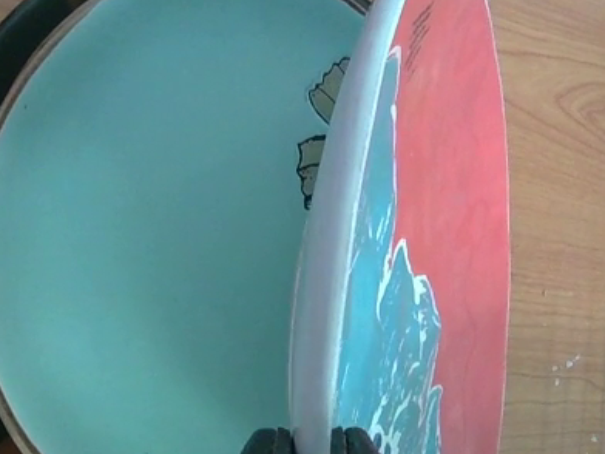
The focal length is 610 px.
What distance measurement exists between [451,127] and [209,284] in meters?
0.096

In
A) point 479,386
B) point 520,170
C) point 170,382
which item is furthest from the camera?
point 520,170

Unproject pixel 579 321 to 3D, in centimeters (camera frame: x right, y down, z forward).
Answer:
(18.0, 6.2, 39.1)

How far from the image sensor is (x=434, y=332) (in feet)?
0.724

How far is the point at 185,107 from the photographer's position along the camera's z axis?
0.193 meters

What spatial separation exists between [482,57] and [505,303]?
113 mm

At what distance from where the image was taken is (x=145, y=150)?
185 millimetres

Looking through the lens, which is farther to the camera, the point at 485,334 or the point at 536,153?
the point at 536,153

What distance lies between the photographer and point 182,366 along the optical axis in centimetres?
19.0

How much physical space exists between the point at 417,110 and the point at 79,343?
0.117 m

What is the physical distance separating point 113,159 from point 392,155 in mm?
81

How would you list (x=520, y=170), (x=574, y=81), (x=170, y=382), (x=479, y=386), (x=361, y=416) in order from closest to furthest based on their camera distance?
(x=361, y=416)
(x=170, y=382)
(x=479, y=386)
(x=520, y=170)
(x=574, y=81)

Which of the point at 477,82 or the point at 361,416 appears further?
the point at 477,82

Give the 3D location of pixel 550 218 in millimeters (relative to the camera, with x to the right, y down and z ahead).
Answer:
(154, -5, 376)

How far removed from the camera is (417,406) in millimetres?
202

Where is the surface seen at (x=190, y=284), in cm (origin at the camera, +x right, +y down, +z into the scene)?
(-3.6, 1.9, 19.4)

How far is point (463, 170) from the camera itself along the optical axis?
0.221m

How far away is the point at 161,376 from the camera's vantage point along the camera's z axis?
18.5 centimetres

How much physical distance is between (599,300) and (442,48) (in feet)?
0.974

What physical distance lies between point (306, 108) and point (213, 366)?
0.322 ft

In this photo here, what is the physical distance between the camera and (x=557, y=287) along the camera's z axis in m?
0.378

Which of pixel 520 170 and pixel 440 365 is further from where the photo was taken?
pixel 520 170

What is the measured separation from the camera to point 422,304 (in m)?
0.205
